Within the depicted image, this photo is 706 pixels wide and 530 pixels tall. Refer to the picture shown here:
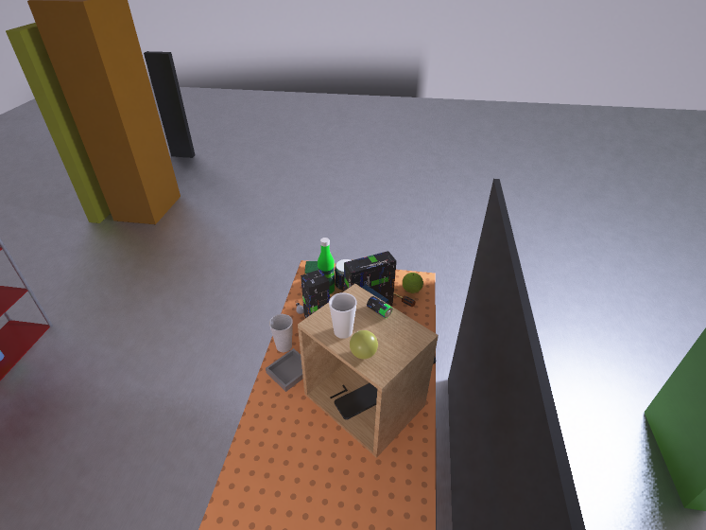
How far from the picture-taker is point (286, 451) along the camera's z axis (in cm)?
117.3

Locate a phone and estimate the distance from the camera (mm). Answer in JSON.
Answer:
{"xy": [356, 401], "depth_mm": 1272}

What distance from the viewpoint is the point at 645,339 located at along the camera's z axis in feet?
7.840

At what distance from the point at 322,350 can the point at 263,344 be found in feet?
3.833

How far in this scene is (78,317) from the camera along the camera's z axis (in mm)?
2476

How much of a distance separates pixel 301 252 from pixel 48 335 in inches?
59.97

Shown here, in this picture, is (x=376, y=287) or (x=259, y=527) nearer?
(x=259, y=527)

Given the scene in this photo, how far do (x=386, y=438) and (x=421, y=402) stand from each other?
6.32 inches

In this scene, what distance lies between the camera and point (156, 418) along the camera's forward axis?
198.7cm

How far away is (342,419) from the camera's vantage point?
4.054 ft

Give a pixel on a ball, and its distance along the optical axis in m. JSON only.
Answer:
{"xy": [363, 344], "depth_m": 0.996}

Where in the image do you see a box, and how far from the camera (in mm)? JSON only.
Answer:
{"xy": [314, 291], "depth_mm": 1422}

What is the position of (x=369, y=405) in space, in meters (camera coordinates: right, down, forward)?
(0.045, 0.403, 1.263)

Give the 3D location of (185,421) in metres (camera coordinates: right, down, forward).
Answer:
(-0.758, 0.710, 1.978)

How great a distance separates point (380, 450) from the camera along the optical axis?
3.811ft

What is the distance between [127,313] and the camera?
2.503 m

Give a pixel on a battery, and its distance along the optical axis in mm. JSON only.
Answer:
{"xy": [379, 307], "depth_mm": 1133}

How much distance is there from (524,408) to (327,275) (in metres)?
0.848

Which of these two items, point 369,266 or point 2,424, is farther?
point 2,424

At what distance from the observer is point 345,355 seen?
1.046m
